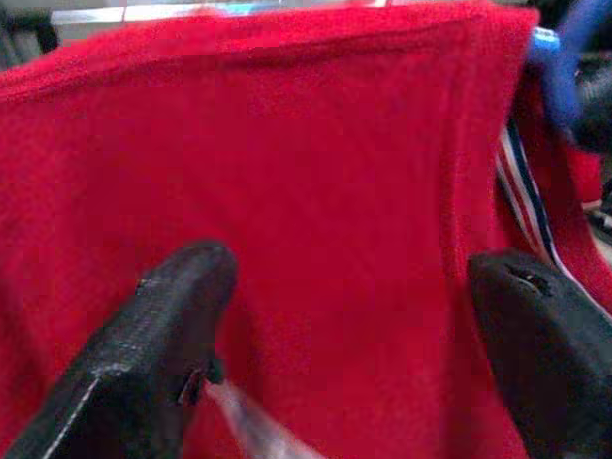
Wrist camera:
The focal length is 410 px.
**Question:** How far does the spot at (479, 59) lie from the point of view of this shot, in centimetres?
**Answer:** The estimated depth of the spot at (479, 59) from the camera is 9.2 cm.

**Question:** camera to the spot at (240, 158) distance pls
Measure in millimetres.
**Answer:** The distance from the camera to the spot at (240, 158) is 110 mm.

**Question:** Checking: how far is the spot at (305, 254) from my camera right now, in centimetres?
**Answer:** The distance between the lens and the spot at (305, 254) is 11.5 cm.

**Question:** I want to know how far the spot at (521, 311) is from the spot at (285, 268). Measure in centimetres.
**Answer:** The 3D distance between the spot at (521, 311) and the spot at (285, 268) comes to 6.2 cm.

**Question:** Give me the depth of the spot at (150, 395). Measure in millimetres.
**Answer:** From the lens, the spot at (150, 395) is about 61 mm away.

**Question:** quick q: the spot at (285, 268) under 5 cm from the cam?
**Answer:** No

